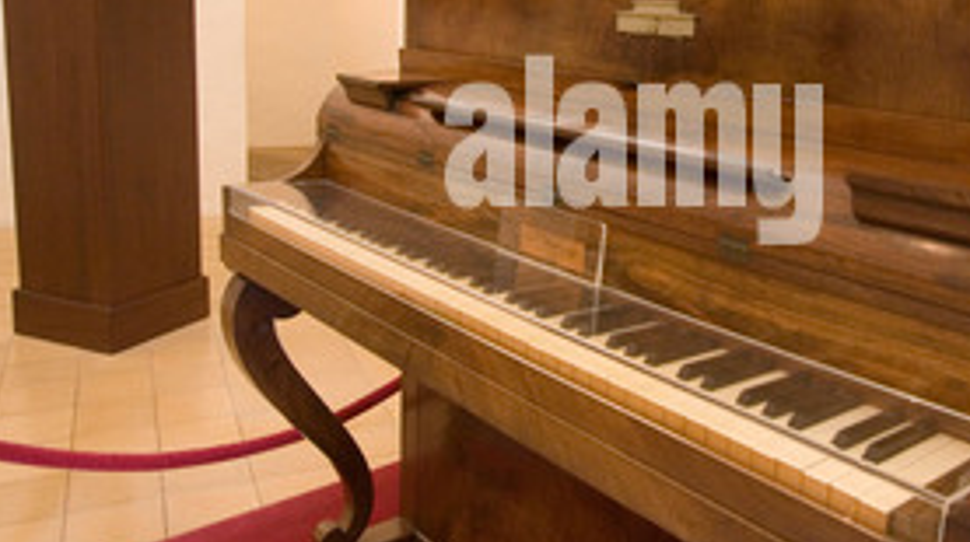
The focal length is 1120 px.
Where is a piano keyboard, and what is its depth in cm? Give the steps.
Position in the image: (663, 365)
Edges: (236, 190), (964, 491)
Size in the image = sqrt((964 - 236)^2 + (491 - 190)^2) = 788 px
True size: about 75.0 cm
Distance from the camera = focal length * true size / size in the image = 1120 * 75.0 / 788 = 106.6 cm
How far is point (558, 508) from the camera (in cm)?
155.7
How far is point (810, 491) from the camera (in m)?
0.915
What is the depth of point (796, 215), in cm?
110.7
